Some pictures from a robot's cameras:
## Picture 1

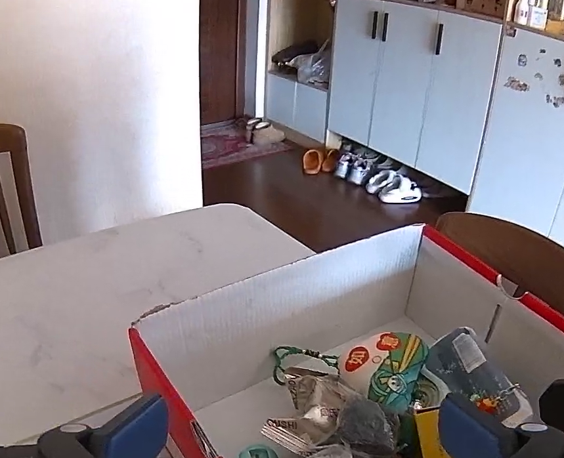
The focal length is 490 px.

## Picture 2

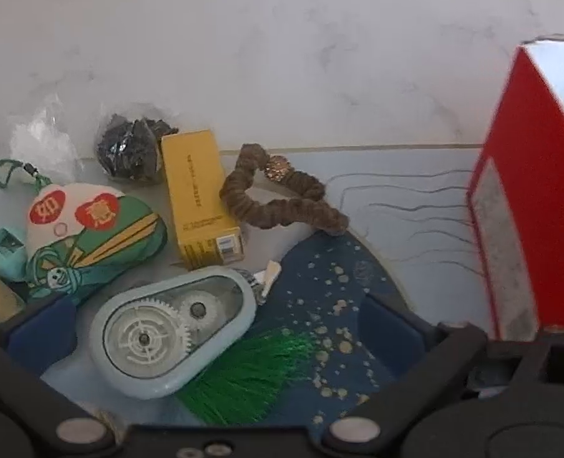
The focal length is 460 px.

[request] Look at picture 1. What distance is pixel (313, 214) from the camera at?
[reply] 89.8 inches.
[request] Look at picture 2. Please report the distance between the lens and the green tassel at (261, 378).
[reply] 8.2 inches.
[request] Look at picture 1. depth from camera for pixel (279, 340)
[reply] 15.7 inches.
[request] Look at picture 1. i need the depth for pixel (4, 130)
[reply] 38.6 inches.
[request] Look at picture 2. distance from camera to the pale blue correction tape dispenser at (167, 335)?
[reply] 7.9 inches.
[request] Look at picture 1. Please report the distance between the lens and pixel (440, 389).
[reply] 13.3 inches.
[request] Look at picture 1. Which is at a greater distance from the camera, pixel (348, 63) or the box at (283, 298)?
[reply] Pixel (348, 63).
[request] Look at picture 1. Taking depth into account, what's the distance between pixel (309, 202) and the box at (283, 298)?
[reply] 80.1 inches.
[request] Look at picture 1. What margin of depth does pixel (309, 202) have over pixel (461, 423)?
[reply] 90.0 inches.
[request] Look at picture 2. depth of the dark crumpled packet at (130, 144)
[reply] 10.2 inches.
